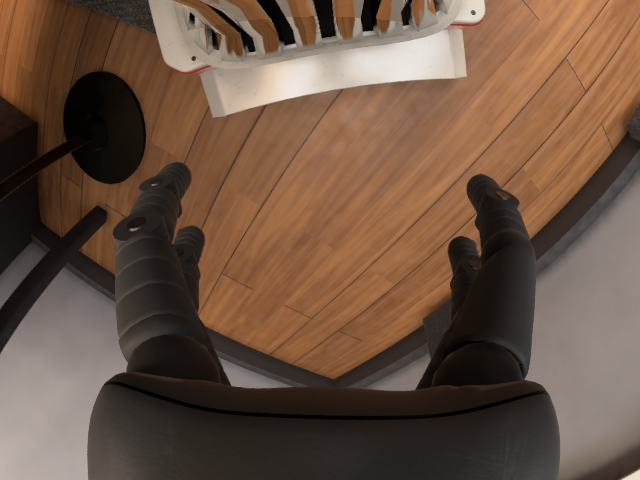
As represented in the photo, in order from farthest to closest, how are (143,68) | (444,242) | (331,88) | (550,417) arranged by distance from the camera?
(444,242)
(143,68)
(331,88)
(550,417)

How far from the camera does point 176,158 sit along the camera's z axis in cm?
72.1

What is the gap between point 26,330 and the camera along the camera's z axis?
659 millimetres

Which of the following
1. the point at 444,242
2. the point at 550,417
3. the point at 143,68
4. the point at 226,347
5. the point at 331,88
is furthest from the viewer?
the point at 226,347

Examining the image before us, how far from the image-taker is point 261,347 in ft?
4.114

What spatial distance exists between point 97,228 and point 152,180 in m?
1.027

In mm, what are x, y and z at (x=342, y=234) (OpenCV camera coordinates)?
(67, -16, 840)

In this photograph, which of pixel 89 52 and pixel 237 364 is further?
pixel 237 364

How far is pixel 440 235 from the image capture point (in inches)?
32.12

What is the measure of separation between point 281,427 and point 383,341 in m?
1.236

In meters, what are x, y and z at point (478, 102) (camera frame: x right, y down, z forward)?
(0.393, -0.341, 0.573)

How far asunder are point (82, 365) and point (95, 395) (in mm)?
131

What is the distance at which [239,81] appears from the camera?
47.2 cm

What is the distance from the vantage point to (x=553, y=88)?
504 millimetres

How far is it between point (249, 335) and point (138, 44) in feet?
3.861

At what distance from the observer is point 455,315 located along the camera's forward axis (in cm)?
10.1

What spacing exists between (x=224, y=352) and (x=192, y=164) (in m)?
0.842

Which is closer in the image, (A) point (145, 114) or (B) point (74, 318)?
(A) point (145, 114)

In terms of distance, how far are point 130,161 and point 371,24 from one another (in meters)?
0.764

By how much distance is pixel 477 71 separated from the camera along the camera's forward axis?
0.527 metres

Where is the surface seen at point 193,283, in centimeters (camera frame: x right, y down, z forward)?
(-5.4, 1.9, 11.3)

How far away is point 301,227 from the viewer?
0.835 metres

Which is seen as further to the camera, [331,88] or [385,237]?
[385,237]
